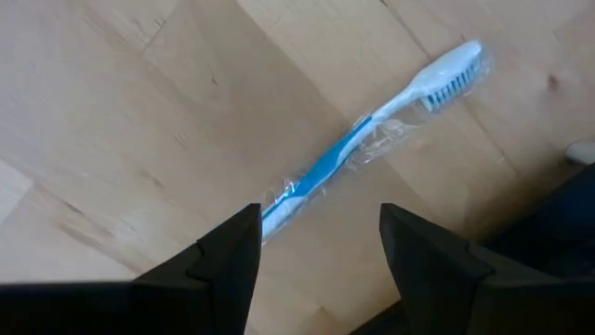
Operator: How far away from the viewer does the wrapped blue toothbrush located at [358, 140] sit?
Robot: That's 14.6 centimeters.
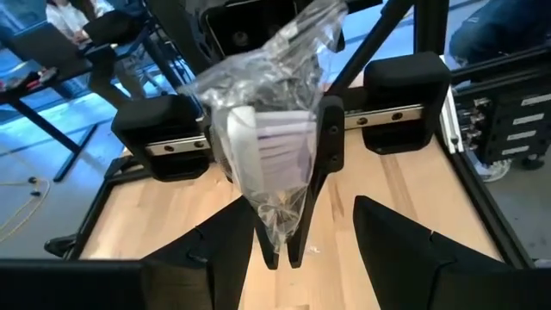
Operator: How far away from the viewer does the point at [71, 246] sit?
Robot: That's 56.9 centimeters.
